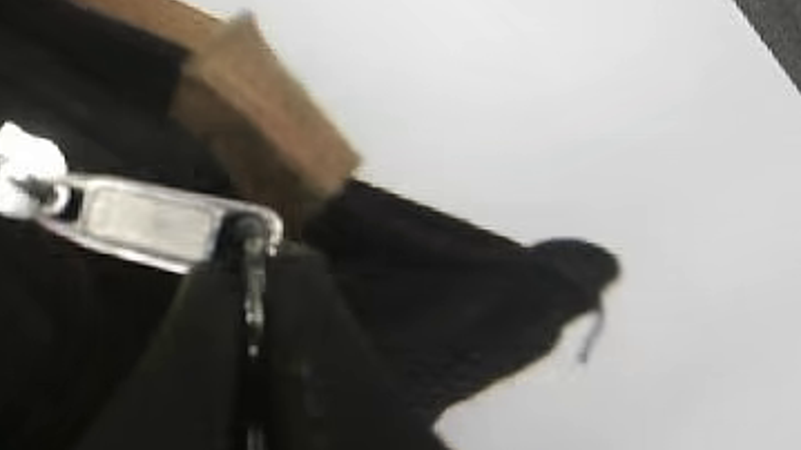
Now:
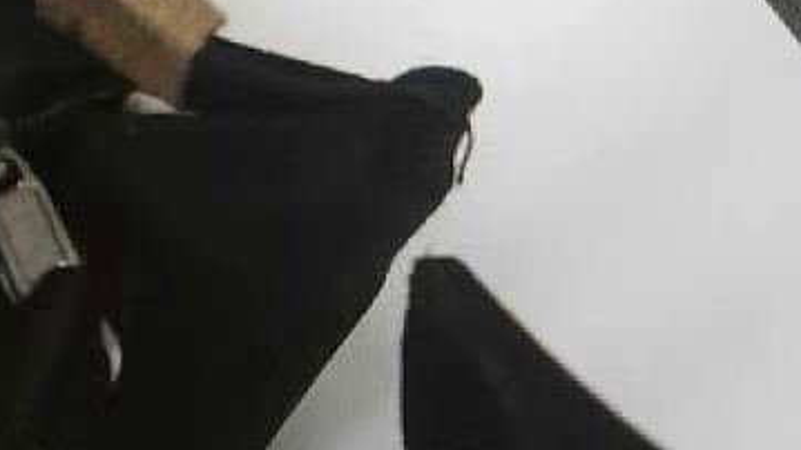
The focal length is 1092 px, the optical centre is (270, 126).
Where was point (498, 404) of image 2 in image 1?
on the gripper
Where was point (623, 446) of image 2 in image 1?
on the gripper
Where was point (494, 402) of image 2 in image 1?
on the gripper
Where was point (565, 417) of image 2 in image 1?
on the gripper
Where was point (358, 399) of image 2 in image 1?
out of view
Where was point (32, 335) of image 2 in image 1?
on the gripper
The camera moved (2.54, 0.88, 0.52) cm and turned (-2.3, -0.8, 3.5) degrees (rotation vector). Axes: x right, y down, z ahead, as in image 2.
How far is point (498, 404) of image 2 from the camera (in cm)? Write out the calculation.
Same point in image 1: it moves with the camera, so can't triangulate
Depth ≈ 8.9 cm
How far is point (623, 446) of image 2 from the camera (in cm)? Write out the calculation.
Same point in image 1: it moves with the camera, so can't triangulate
Depth ≈ 8.4 cm
